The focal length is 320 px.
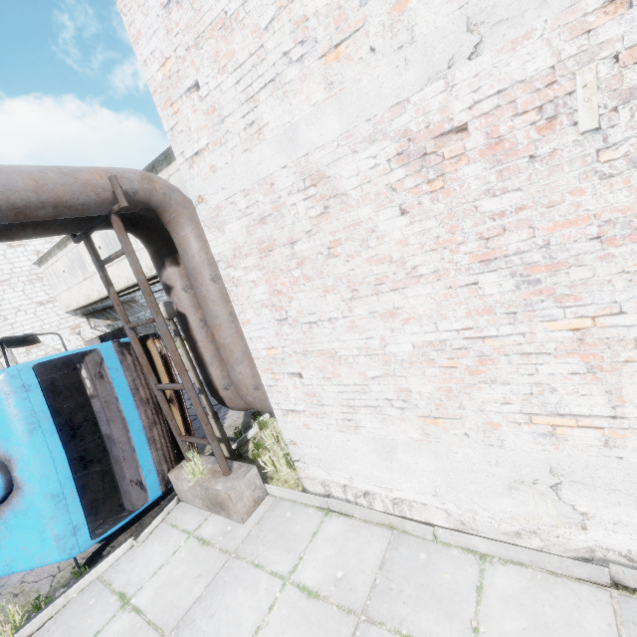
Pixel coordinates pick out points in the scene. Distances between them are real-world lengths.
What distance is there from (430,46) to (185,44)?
8.52ft

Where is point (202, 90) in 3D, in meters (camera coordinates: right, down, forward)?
(-1.24, -2.45, 3.42)

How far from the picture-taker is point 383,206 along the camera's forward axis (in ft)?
9.33

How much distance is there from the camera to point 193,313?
5.71 metres

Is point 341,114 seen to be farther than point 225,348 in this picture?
No

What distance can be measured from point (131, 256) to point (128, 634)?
4.59m

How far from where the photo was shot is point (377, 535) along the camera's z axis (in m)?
3.93

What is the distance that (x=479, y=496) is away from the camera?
3.38 meters

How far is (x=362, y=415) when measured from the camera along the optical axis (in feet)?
12.6

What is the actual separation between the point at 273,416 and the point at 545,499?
5871mm

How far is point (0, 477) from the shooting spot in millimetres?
4199

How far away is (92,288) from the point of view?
15.5m

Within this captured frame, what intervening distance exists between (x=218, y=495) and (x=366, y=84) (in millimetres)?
5489

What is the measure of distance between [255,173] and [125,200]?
6.06 ft

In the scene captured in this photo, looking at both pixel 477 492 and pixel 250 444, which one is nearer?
pixel 477 492

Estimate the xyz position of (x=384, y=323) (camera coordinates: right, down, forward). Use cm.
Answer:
(68, 6, 325)

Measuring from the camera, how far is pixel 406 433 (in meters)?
3.59

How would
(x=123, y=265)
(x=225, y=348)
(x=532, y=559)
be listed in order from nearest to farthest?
1. (x=532, y=559)
2. (x=225, y=348)
3. (x=123, y=265)

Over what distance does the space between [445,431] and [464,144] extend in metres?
2.66

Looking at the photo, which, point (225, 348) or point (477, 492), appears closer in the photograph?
point (477, 492)

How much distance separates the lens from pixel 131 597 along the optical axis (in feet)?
13.8

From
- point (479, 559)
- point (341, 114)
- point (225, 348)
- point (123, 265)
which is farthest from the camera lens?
point (123, 265)

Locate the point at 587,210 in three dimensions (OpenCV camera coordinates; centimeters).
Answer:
(181, -73, 214)
